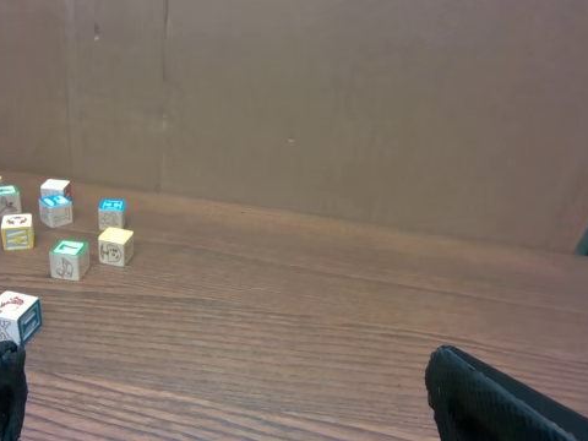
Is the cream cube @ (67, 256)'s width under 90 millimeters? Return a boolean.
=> true
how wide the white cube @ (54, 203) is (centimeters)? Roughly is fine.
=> about 4 centimeters
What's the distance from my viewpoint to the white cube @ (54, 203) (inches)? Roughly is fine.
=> about 20 inches
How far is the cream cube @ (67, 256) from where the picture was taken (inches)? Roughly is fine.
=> about 16 inches
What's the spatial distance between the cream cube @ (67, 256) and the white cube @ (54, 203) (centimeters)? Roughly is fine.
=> about 13 centimeters
